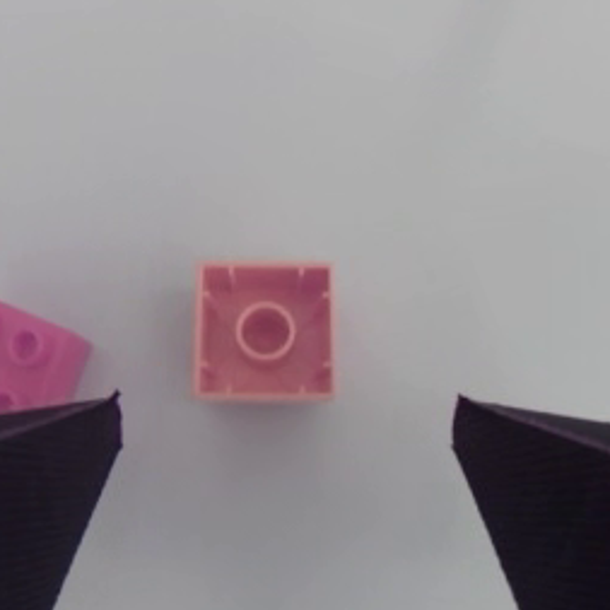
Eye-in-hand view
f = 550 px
Along the viewing direction, how far away is the pink brick at (264,300)?
Answer: 5.0 in
Please work out how wide the pink brick at (264,300) is.
Answer: 1.2 in
